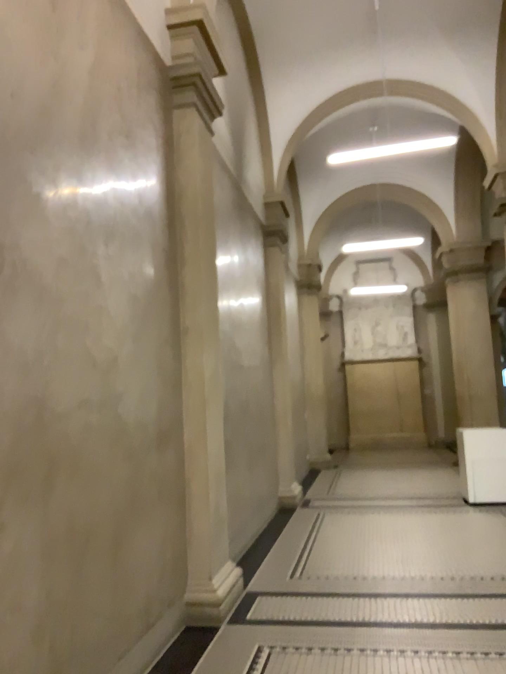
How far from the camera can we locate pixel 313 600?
4316 millimetres

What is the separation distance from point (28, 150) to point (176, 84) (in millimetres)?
2423

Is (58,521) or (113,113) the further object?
(113,113)

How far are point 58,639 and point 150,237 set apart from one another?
8.15 feet

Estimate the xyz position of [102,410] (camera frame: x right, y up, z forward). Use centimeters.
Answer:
(-82, -41, 307)

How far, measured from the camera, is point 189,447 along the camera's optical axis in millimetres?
4320

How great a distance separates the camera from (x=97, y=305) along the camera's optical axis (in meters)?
3.10

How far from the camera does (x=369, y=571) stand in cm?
465

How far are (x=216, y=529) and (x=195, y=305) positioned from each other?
178 cm

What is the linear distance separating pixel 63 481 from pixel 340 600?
102 inches

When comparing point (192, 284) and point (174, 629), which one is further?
point (192, 284)

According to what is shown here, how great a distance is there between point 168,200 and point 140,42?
110 centimetres

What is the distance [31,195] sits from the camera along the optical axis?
2520 millimetres

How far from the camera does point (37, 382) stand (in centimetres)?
247

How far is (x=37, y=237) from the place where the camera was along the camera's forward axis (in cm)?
254

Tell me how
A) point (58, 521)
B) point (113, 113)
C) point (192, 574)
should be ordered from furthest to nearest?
1. point (192, 574)
2. point (113, 113)
3. point (58, 521)

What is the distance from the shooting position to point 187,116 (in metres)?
4.68

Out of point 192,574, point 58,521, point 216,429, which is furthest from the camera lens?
point 216,429

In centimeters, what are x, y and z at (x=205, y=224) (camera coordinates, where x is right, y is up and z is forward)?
(-39, 91, 462)

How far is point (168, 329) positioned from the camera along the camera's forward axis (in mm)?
4152

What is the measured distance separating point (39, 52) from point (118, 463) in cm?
214

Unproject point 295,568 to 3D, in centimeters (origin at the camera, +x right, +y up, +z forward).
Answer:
(35, -198, 482)
